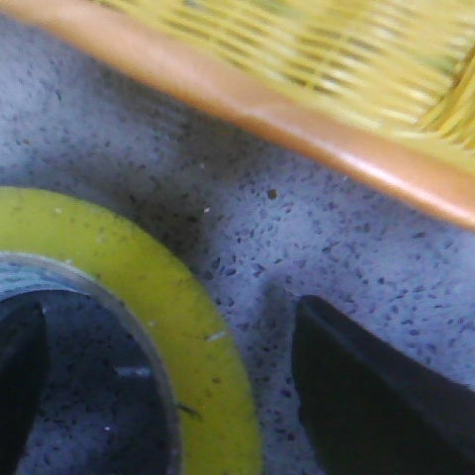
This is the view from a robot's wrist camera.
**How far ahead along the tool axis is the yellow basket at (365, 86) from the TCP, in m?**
0.029 m

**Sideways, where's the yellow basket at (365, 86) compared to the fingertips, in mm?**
51 mm to the right

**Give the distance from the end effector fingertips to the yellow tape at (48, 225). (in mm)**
44 mm

